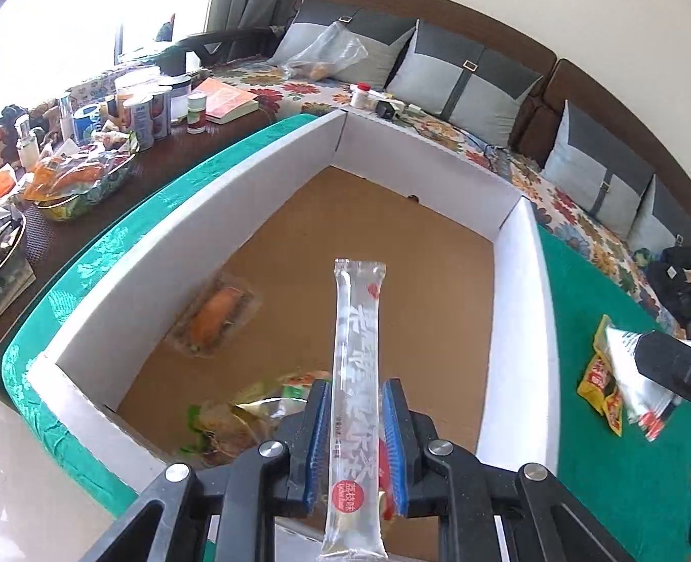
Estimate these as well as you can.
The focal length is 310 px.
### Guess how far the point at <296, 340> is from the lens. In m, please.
0.264

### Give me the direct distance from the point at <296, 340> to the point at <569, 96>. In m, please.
1.546

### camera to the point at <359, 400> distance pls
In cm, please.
11.0

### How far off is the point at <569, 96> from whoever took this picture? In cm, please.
95.2

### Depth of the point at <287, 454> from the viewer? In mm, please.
74

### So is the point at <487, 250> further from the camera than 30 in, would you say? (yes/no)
no

